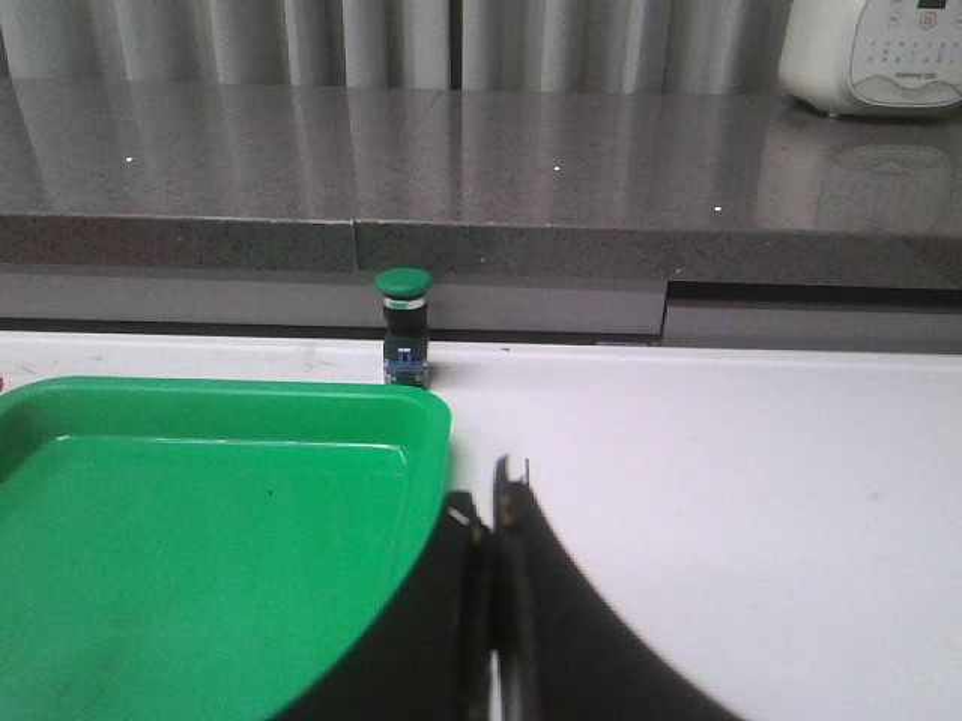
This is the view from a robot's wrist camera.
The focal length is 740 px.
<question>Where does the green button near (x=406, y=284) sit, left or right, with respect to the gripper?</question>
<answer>left</answer>
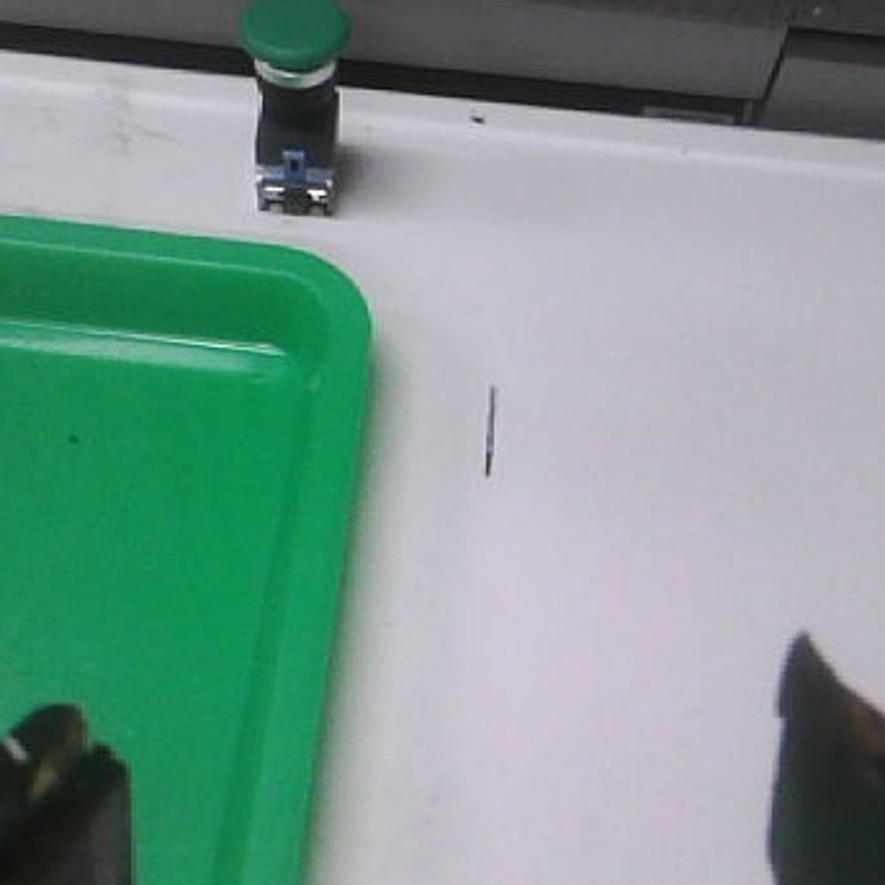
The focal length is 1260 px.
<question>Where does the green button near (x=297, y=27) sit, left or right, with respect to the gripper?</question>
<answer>left</answer>
